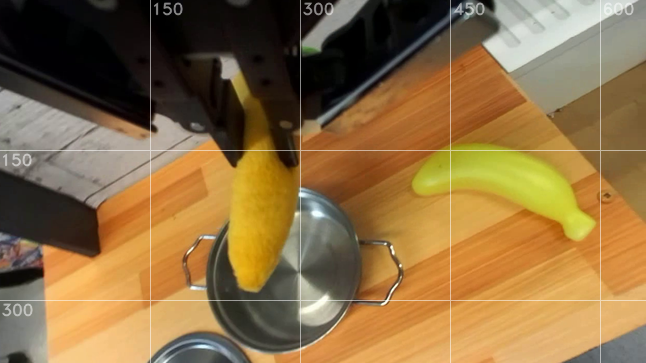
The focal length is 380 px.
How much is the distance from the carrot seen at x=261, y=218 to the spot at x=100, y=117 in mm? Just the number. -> 68
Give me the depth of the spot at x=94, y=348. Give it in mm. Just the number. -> 282
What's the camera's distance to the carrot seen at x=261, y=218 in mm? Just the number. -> 157
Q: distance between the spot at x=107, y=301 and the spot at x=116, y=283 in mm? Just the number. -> 15
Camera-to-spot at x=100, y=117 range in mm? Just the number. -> 117
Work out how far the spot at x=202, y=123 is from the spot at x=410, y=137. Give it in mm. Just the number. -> 174
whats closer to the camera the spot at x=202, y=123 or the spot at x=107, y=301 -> spot at x=202, y=123
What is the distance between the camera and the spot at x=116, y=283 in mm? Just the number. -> 298
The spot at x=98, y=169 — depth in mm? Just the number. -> 313
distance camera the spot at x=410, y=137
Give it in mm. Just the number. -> 267
